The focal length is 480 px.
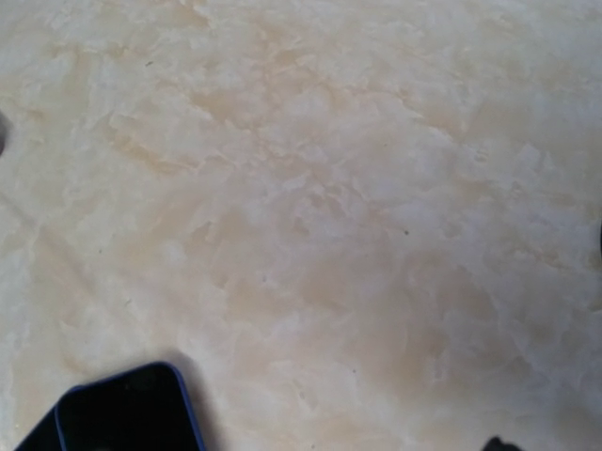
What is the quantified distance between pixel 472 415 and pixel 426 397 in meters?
0.025

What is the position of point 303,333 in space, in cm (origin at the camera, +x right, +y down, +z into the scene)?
(0.4, 5.6, 24.5)

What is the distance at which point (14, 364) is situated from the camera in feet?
0.813

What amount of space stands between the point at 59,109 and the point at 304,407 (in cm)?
25.4

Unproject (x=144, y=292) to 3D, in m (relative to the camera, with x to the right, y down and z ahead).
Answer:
(-0.084, 0.037, 0.259)

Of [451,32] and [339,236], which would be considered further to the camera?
[451,32]

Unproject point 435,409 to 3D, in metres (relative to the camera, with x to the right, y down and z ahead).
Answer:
(0.070, 0.092, 0.226)

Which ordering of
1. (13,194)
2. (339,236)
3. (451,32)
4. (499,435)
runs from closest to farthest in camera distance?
(499,435)
(339,236)
(13,194)
(451,32)

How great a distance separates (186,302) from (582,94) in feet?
0.929

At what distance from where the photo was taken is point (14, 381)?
0.244 metres

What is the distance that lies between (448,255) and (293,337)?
0.094 m

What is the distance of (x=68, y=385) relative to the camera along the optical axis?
24.2 centimetres

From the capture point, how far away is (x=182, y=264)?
10.35 inches

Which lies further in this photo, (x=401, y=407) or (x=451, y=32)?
(x=451, y=32)

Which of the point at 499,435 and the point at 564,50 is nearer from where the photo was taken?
the point at 499,435

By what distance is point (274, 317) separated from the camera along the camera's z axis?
0.249 metres

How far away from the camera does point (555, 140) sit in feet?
0.901

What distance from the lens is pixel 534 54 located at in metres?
0.299

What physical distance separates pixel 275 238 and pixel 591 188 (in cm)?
19.2

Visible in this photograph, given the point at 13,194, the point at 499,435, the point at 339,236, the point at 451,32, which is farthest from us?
the point at 451,32

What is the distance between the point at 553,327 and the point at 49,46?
39.3 centimetres

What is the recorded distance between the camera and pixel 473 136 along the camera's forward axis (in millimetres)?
279

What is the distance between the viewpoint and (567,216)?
25.7 cm
